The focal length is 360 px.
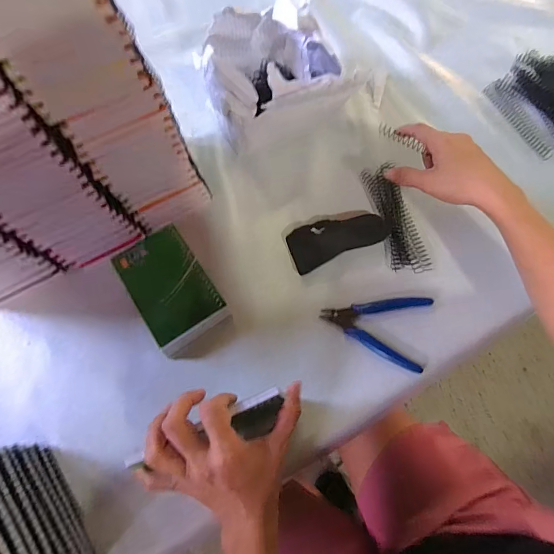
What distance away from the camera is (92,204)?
0.42 meters

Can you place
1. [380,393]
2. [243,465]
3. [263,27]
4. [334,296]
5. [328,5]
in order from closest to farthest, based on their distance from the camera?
[243,465]
[380,393]
[334,296]
[263,27]
[328,5]

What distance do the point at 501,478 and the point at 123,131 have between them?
1.980 ft

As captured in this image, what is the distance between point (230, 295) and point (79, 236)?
17.6 centimetres

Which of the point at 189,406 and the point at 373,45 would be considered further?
the point at 373,45

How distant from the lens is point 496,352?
1.04 meters

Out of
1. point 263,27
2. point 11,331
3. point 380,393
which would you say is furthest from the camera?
point 263,27

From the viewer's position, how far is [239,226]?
489 mm

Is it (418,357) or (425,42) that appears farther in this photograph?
(425,42)

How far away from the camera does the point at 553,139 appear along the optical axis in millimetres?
443

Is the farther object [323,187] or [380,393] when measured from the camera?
[323,187]

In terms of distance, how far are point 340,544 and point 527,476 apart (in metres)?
0.81

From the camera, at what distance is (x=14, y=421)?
16.27 inches

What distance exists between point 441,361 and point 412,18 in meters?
0.57

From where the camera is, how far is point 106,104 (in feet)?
1.14

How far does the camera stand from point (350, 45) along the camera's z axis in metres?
0.57

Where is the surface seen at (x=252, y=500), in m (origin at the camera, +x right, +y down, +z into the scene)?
(-0.016, 0.182, 0.300)

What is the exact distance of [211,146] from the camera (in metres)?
0.55

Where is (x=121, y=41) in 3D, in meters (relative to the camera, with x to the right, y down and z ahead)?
(-0.115, -0.183, 0.312)

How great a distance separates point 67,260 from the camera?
1.531 ft

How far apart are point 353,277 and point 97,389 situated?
0.30 m

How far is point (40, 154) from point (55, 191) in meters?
0.04

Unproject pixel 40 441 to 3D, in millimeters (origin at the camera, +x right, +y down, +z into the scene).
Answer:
(-226, 164, 403)
